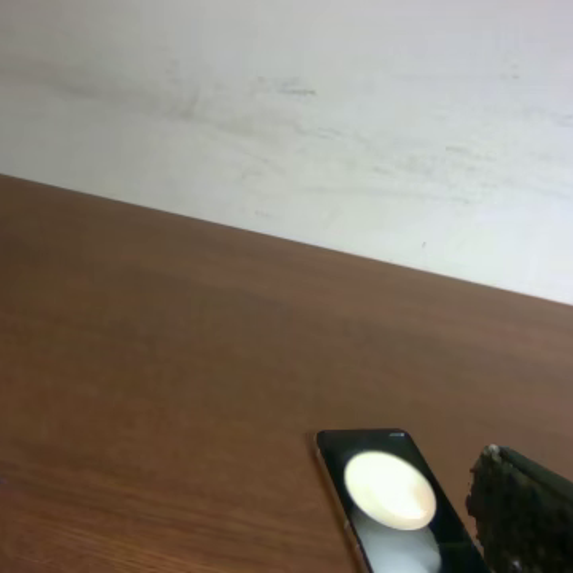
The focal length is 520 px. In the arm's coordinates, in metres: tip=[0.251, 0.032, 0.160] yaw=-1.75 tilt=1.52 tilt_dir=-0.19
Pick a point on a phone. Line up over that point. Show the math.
Phone: pixel (389, 497)
Where the gripper would land: below the image
Error right in the image ≈ 0.116 m
Error up in the image ≈ 0.143 m
Image right, in the arm's axes = (cos(yaw), sin(yaw)) = (cos(-1.75), sin(-1.75)) = (-0.178, -0.984)
Image up, in the arm's axes = (-sin(yaw), cos(yaw)) = (0.984, -0.178)
Move = error right × image right + error up × image up = 0.116 × (-0.178, -0.984) + 0.143 × (0.984, -0.178) = (0.120, -0.140) m
New position = tip + move = (0.251, 0.032) + (0.120, -0.140) = (0.371, -0.108) m
Distance to move = √(0.120² + (-0.140)²) = 0.184 m
Lined up before the move (within 0.02 m)? 0.184 ≥ 0.02, so no
